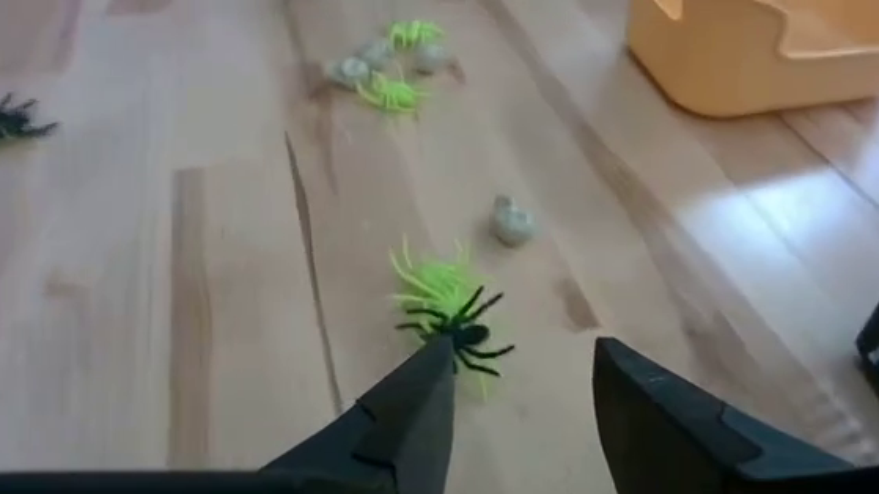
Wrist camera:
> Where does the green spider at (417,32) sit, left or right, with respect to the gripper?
Left
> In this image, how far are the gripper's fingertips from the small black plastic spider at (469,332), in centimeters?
About 5 cm
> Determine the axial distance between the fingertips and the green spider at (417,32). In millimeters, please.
About 196 mm
